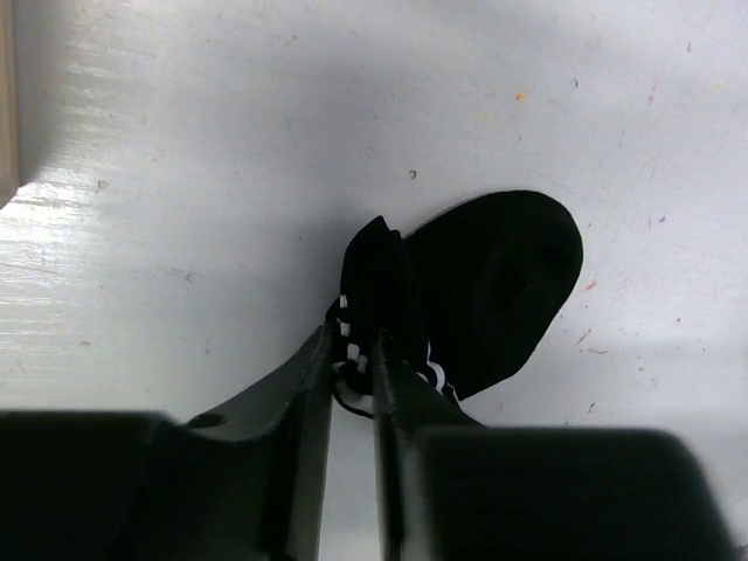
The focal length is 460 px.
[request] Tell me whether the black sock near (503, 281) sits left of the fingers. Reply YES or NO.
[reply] NO.
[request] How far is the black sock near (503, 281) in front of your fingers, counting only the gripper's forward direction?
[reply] 29 millimetres.
